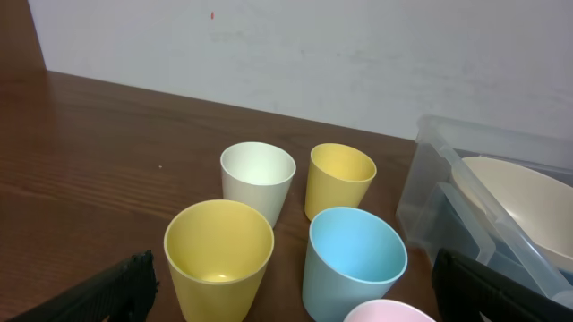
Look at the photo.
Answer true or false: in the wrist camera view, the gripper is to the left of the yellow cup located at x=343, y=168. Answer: True.
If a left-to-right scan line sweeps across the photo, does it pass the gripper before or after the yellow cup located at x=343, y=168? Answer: Before.
